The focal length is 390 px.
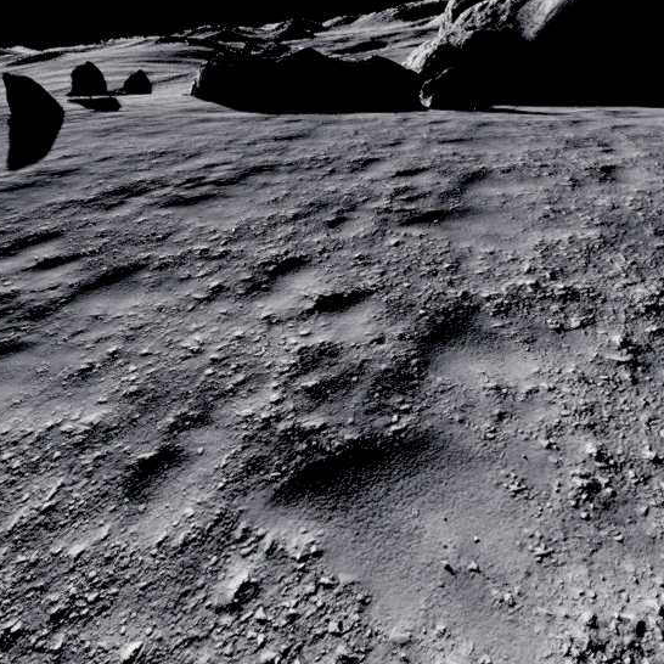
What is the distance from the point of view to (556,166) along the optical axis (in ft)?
22.4

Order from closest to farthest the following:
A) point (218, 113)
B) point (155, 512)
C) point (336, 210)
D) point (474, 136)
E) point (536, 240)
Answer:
point (155, 512), point (536, 240), point (336, 210), point (474, 136), point (218, 113)

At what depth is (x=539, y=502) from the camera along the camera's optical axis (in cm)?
236

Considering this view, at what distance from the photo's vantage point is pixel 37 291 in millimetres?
4805

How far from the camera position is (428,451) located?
2687mm

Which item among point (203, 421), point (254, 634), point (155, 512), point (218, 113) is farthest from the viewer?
point (218, 113)

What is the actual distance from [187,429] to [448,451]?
194cm

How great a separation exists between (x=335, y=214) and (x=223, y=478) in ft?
14.2

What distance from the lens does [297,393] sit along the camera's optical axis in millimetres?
3198

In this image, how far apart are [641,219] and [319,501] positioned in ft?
18.1

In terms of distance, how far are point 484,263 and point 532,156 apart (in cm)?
439

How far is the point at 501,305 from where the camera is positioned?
153 inches

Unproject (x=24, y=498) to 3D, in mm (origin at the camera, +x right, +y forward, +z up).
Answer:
(-2103, 2666, -1137)

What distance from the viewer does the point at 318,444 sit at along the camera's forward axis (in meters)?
2.81

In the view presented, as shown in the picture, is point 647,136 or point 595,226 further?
point 647,136

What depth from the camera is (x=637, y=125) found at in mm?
8926

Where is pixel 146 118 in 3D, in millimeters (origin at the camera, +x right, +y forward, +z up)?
(-5941, 12503, 6829)

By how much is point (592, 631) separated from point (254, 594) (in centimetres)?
169

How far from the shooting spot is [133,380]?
11.4 ft

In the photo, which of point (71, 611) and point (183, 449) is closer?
point (71, 611)

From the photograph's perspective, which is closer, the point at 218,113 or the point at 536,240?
the point at 536,240

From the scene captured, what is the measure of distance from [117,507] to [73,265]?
3.96 metres

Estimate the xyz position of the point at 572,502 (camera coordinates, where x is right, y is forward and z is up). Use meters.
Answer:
(1.45, 2.34, -1.03)
